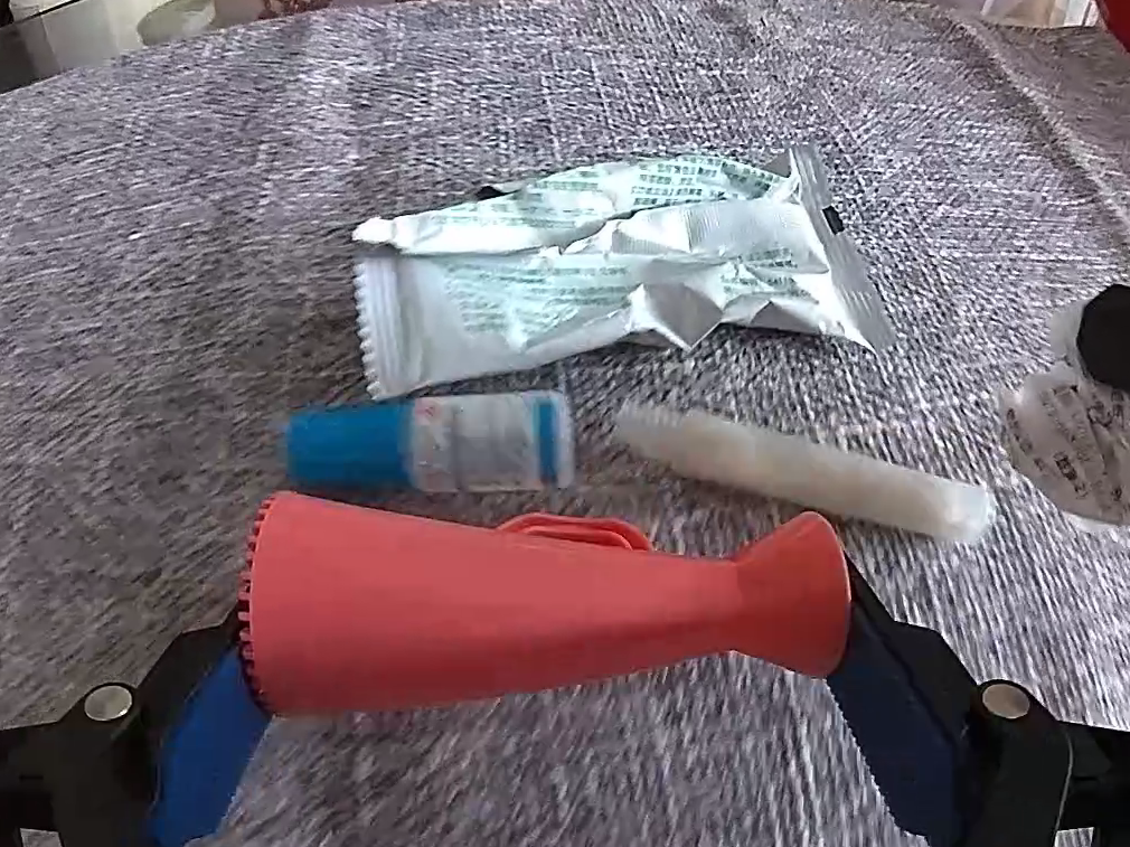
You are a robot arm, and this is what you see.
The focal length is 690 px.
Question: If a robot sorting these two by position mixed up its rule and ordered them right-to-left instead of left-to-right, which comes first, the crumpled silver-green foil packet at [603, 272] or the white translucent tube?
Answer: The white translucent tube.

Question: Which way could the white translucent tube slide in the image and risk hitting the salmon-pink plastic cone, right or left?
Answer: Left.

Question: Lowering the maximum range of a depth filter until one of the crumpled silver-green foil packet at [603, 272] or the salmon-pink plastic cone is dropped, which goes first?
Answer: The crumpled silver-green foil packet.

